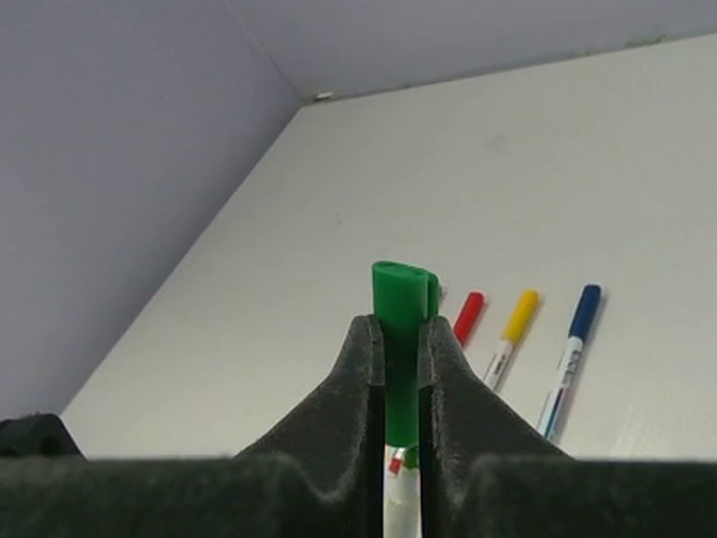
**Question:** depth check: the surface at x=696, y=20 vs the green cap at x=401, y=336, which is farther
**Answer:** The more distant is the surface at x=696, y=20.

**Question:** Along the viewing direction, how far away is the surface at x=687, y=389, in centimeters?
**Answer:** Approximately 37.3 cm.

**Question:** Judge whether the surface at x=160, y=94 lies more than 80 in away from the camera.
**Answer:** No

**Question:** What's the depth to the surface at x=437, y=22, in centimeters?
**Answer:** 77.6 cm or so.

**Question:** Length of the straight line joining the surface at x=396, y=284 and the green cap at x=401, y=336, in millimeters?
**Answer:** Looks like 12 mm.

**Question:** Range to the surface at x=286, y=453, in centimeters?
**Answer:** Estimated at 7.8 cm.

